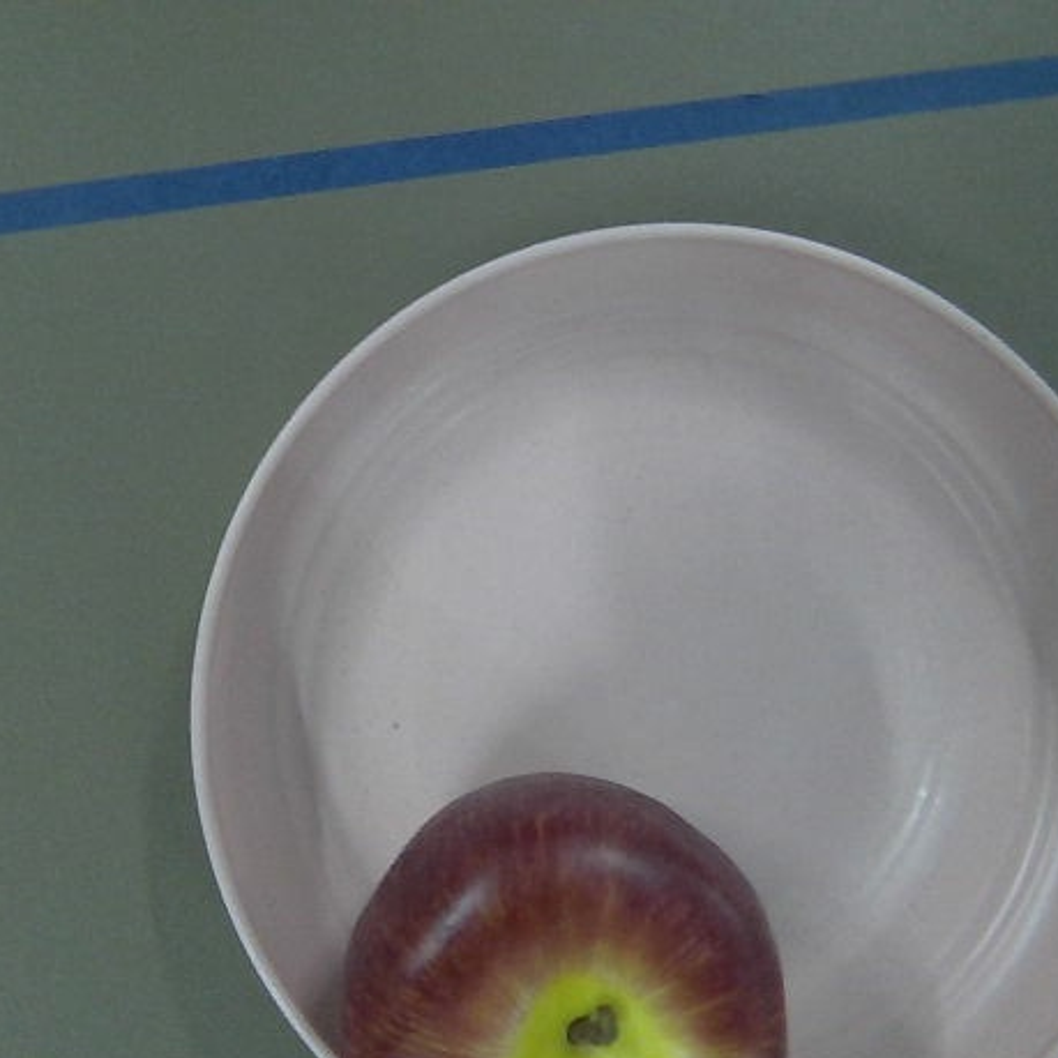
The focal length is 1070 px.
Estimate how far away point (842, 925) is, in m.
0.231
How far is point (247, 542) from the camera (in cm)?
21.9
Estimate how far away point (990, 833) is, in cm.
23.1
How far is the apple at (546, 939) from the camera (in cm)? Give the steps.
True size ~ 7.0 cm
Opposite edges: (351, 939), (771, 939)
Size in the image = 771 - 351 = 420 px
Depth = focal length * true size / size in the image = 1070 * 7.0 / 420 = 17.8 cm
